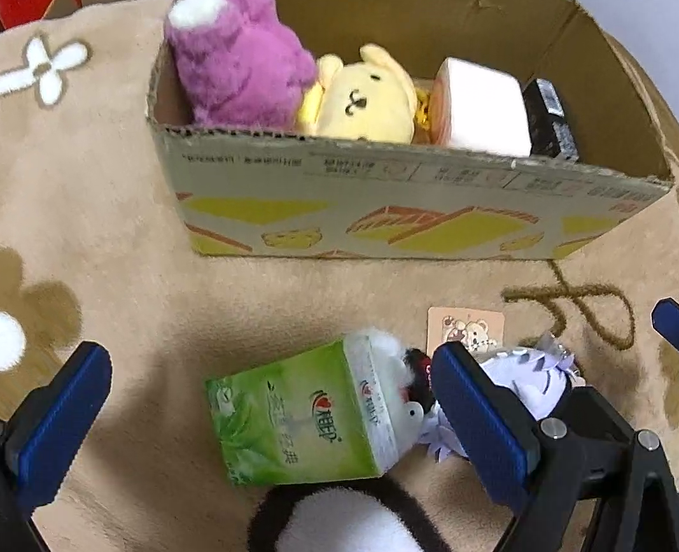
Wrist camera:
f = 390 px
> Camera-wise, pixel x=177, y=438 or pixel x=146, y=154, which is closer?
Pixel x=177, y=438.
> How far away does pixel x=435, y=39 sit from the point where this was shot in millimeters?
221 millimetres.
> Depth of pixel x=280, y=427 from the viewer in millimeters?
143 millimetres.
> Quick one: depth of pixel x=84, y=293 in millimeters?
177 millimetres.
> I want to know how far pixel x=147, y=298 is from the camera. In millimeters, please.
185 millimetres.
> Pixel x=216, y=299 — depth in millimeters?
193 millimetres.
